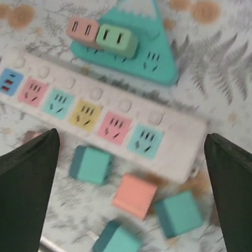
tool tip to the long white power strip near <93, 114> along axis (centimetres) ... 13.9
the long white power strip near <93, 114> left or right of hand ... left
